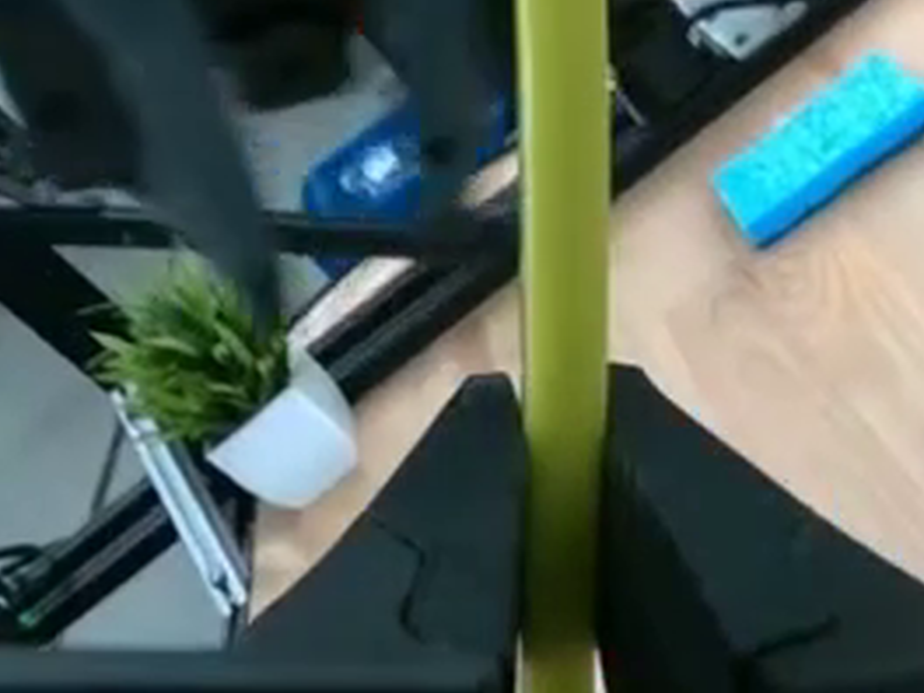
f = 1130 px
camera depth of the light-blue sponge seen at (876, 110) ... 521 millimeters.
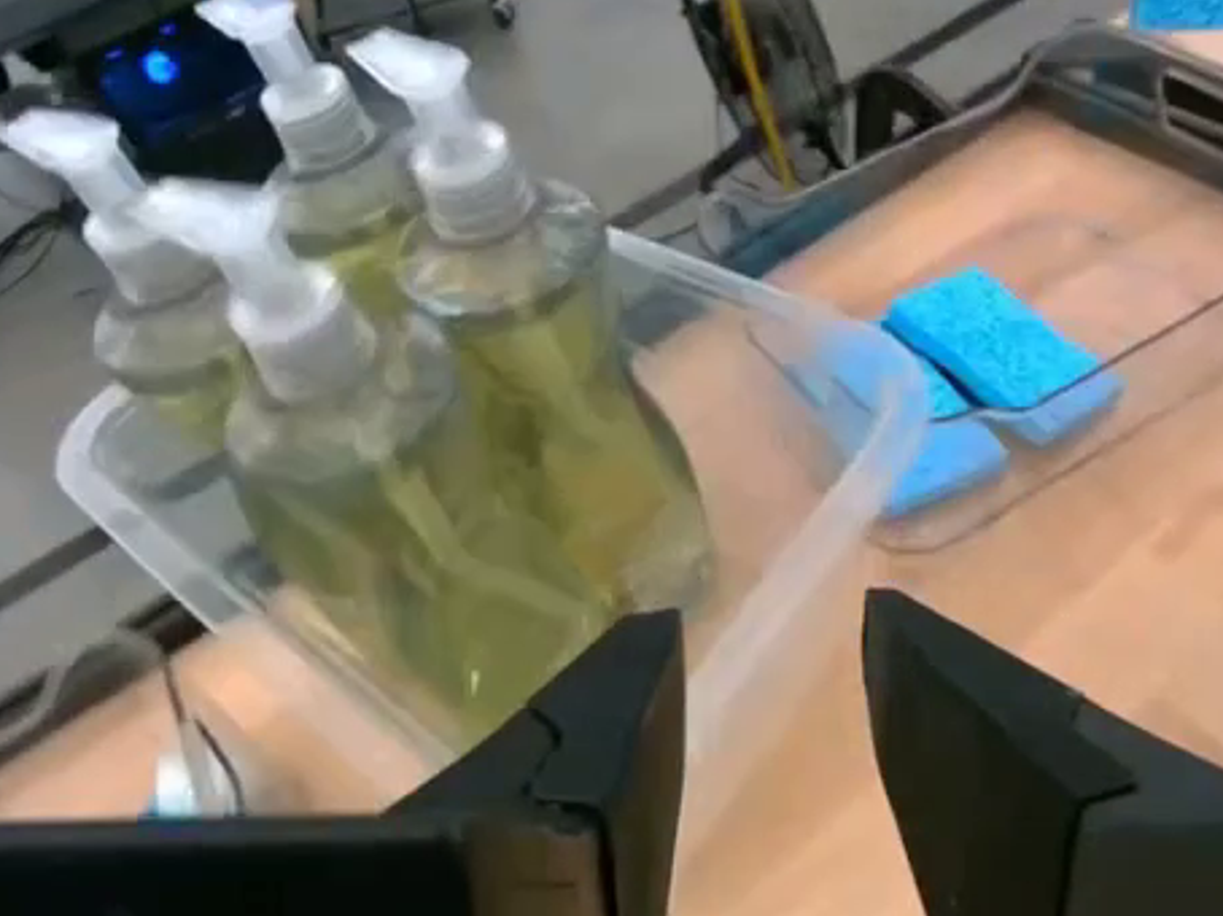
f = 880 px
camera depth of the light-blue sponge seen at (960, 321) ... 437 millimeters.
